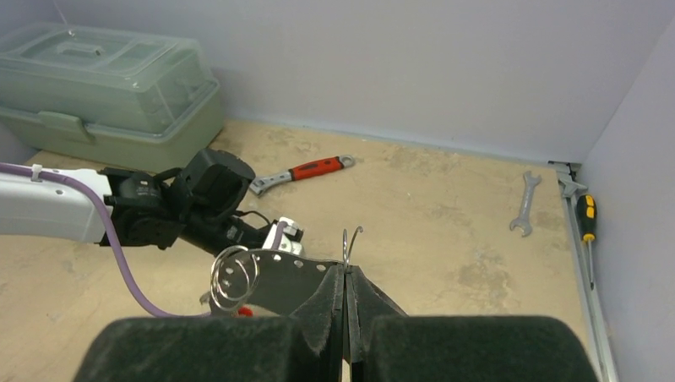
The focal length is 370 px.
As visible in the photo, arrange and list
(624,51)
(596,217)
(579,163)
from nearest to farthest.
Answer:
(624,51), (596,217), (579,163)

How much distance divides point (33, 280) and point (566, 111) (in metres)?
0.99

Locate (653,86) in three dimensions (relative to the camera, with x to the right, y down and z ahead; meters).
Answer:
(0.500, -0.165, 0.558)

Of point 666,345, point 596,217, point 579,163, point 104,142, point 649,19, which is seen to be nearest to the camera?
point 666,345

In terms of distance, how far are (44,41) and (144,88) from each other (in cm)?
30.3

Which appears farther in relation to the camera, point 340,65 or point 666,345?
point 340,65

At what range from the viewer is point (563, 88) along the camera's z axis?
0.66 m

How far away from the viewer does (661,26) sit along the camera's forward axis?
55.6 centimetres

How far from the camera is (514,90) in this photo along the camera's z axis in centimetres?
69.2

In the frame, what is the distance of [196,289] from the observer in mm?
582

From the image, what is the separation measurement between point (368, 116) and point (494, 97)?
0.867 ft

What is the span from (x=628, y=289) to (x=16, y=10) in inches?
48.86

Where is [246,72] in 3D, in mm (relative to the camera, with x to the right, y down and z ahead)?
(-204, -266, 831)

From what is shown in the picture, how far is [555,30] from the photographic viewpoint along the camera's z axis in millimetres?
603

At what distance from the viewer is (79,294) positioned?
58.4 cm

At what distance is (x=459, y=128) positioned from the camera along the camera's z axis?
78.1 cm

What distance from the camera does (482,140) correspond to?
78.7 cm

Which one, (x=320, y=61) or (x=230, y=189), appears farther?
(x=320, y=61)

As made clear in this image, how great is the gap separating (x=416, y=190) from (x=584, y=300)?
328 millimetres

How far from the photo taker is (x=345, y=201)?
69.8 cm

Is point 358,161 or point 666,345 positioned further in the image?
point 358,161

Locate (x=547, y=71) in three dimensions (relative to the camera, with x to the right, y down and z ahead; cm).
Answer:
(38.1, -21.8, 65.1)

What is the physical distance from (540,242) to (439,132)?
312 mm
